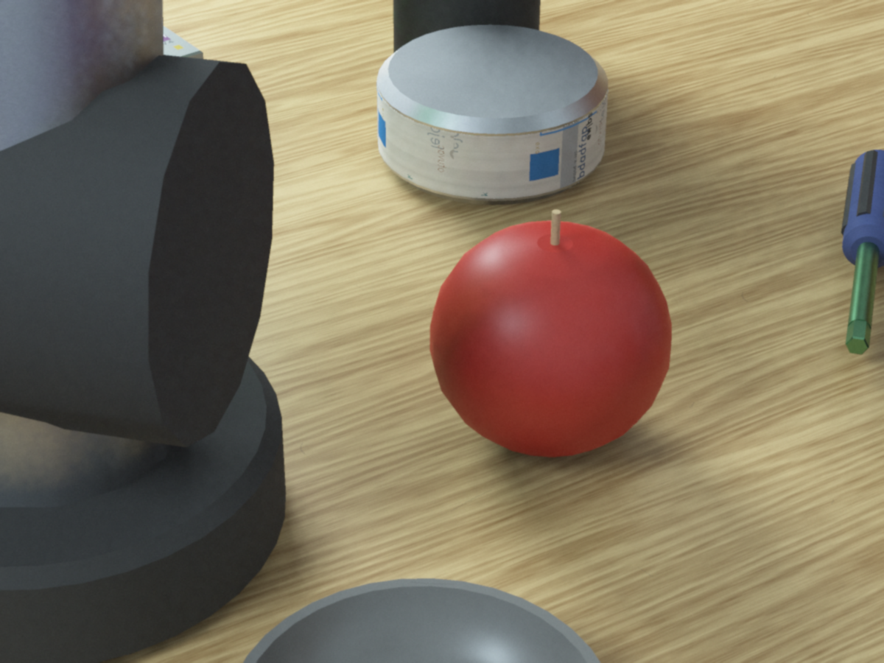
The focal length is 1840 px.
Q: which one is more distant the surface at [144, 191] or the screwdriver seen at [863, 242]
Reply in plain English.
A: The screwdriver seen at [863, 242] is farther.
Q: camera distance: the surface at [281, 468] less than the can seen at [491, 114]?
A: Yep.
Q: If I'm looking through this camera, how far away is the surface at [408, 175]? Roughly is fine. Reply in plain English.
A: Somewhere near 667 mm.
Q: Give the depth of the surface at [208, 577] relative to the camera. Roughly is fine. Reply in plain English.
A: Somewhere near 472 mm.
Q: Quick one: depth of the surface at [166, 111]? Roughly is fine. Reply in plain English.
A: It's 418 mm away.
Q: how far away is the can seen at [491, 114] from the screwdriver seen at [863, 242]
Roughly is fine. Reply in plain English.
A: Somewhere around 135 mm.
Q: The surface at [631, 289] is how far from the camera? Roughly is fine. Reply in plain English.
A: Roughly 512 mm from the viewpoint.
